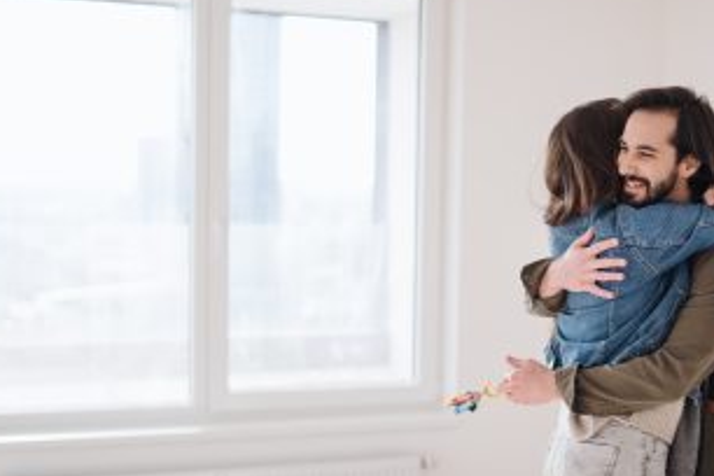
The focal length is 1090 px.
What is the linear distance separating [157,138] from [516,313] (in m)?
1.57

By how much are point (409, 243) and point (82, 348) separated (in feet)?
4.36

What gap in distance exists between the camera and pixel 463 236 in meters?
4.35

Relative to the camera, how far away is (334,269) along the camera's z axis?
4.38 meters

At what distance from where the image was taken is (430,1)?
4.43 meters

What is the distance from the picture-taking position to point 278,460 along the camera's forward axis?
4.17 m

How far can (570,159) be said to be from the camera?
2.05m

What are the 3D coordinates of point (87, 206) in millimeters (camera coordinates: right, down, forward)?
(-981, -111, 4121)

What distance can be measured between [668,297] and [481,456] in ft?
8.37

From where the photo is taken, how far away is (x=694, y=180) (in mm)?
2014

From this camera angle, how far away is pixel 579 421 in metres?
2.00

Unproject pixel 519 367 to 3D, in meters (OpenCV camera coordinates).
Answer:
(0.31, 0.24, 2.04)

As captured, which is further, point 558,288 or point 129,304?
point 129,304

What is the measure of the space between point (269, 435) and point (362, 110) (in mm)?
1337

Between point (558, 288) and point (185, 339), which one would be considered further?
point (185, 339)

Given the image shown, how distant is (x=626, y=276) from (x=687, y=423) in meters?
0.31

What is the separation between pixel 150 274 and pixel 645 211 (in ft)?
8.47

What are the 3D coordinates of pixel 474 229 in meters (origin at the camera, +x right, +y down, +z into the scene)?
(0.47, -0.03, 4.37)

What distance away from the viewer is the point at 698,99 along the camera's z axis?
6.50ft

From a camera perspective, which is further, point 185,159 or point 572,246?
point 185,159

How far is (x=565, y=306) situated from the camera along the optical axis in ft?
7.12
